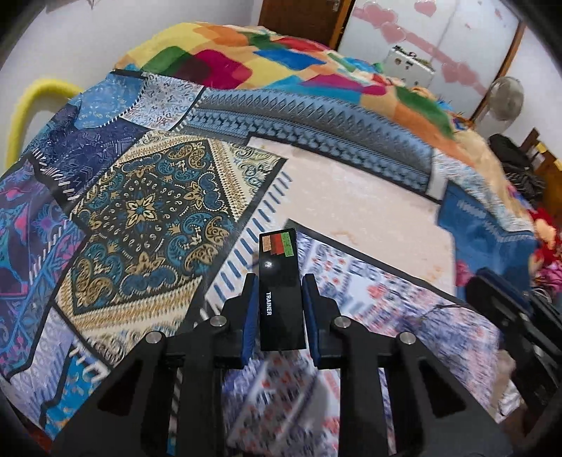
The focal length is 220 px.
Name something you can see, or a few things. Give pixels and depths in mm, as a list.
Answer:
- black card (281, 299): 110 mm

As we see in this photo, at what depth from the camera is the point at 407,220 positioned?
202 mm

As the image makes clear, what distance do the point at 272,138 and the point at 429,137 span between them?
0.243m

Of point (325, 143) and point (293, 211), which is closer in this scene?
point (293, 211)

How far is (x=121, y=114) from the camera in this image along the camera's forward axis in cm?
29.2

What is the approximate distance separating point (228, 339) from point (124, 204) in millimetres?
159

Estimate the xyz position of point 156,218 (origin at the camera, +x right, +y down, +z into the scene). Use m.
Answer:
(-0.100, -0.006, 0.152)

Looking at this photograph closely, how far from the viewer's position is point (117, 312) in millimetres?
107

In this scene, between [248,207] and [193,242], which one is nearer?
[193,242]

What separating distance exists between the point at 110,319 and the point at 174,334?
0.052 m

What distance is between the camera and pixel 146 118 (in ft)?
0.991

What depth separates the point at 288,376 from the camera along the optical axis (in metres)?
0.109

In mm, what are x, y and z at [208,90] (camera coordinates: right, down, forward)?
(-133, -246, 318)

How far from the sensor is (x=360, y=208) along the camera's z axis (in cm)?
19.3

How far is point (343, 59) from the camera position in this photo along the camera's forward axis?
0.593 meters

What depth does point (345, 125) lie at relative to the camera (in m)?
0.259

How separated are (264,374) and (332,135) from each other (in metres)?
0.276

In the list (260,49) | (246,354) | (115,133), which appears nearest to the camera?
(246,354)
